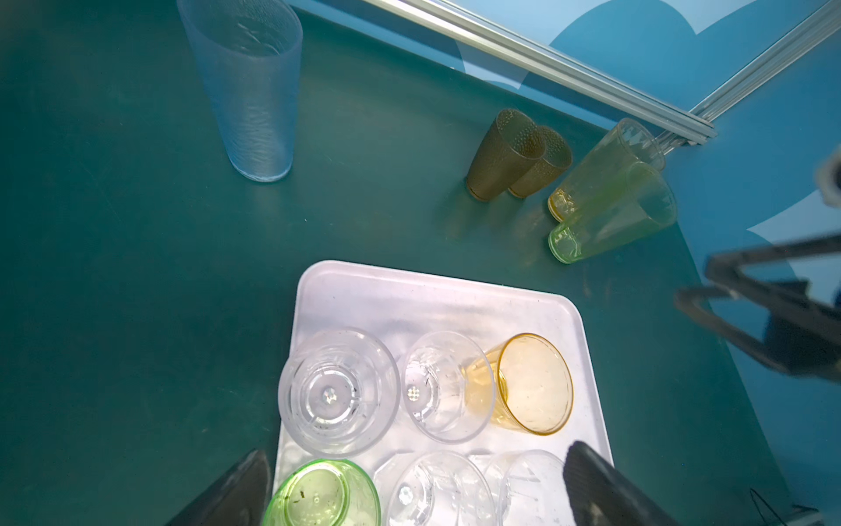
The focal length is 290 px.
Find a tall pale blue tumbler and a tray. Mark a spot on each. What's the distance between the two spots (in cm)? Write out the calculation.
Tall pale blue tumbler: at (246, 94), depth: about 23.0 cm
Tray: at (395, 303), depth: about 33.2 cm
Gap in the image plane: about 19.2 cm
Depth gap = 33.2 - 23.0 = 10.2 cm
Total distance = sqrt(gap in the image plane^2 + depth gap^2) = sqrt(19.2^2 + 10.2^2) = 21.7 cm
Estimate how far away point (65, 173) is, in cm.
26.0
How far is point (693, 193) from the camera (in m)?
0.652
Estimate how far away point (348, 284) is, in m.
0.318
